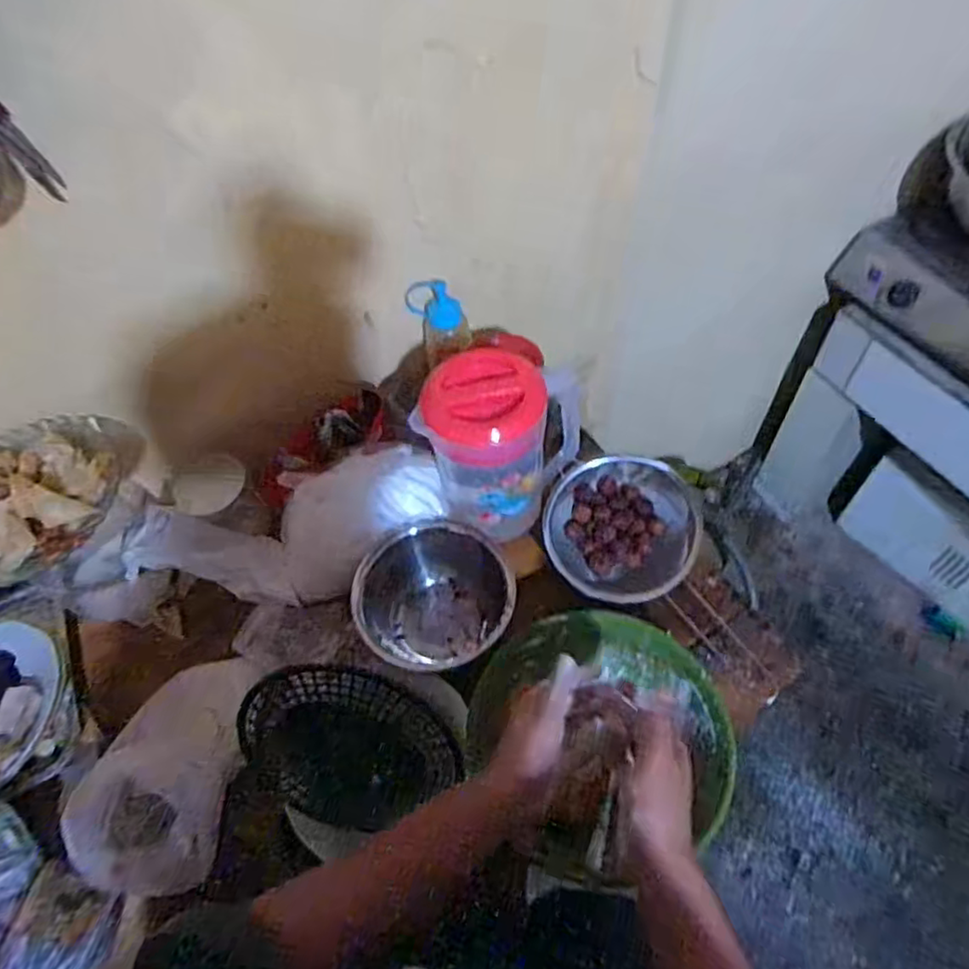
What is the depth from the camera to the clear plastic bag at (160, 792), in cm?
67.7
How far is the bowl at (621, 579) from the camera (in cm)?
75.7
